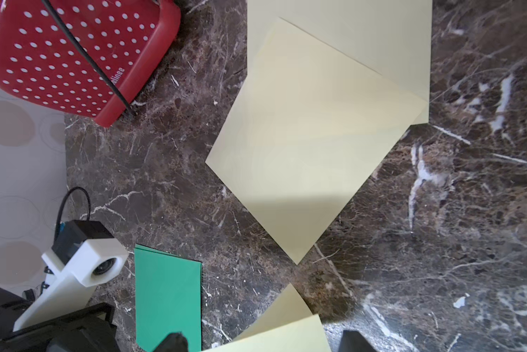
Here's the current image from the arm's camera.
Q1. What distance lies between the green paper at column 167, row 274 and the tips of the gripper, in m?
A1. 0.368 meters.

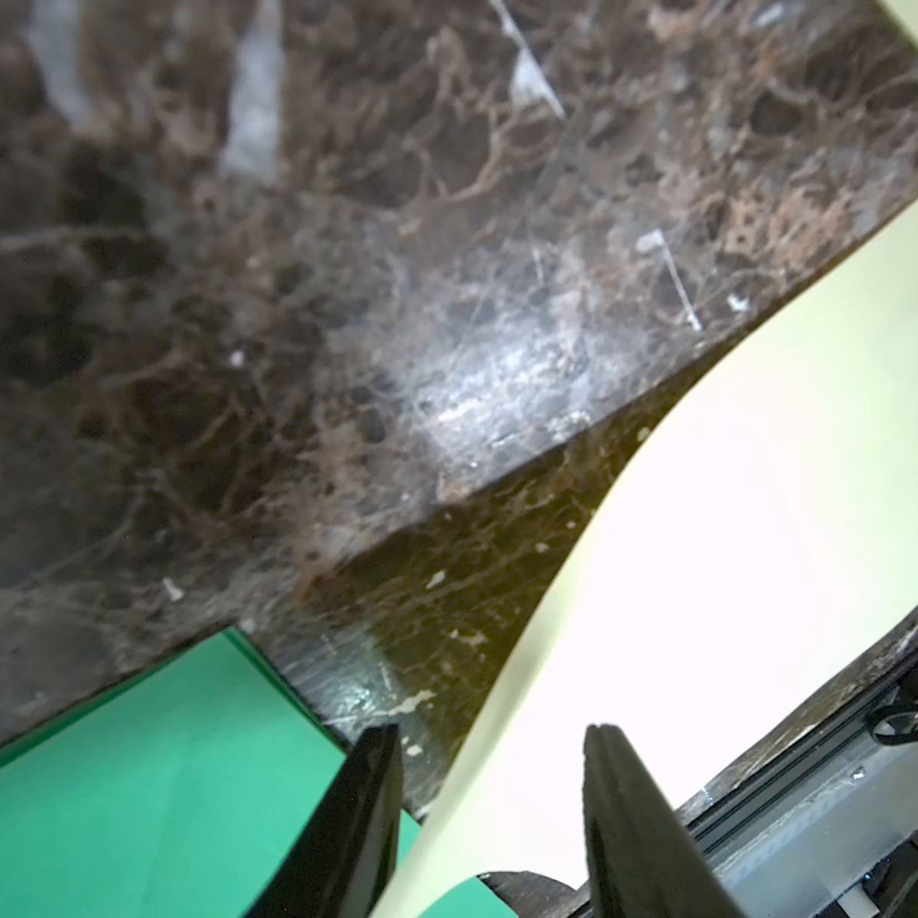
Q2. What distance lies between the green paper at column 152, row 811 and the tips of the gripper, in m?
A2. 0.066 meters.

